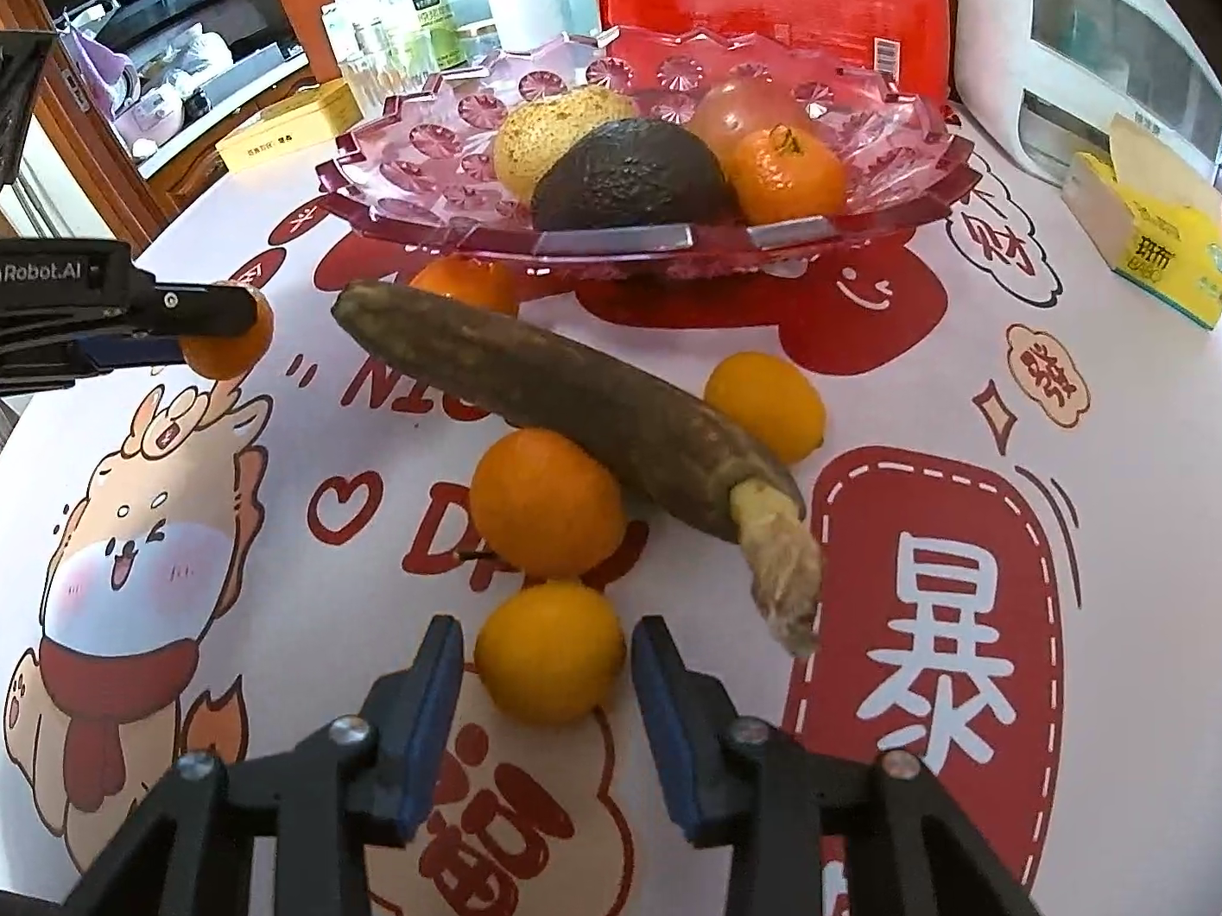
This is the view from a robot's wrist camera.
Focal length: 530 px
Query: The tangerine at (x=546, y=508) width (centimetres)? Answer in a sentence.
Result: To fit around the tangerine at (x=546, y=508), the fingers should spread 4.0 cm.
Query: distance camera the yellow tissue box at (x=311, y=118)
In centimetres, please. Answer in a sentence.
Result: The distance from the camera to the yellow tissue box at (x=311, y=118) comes out to 39.4 cm.
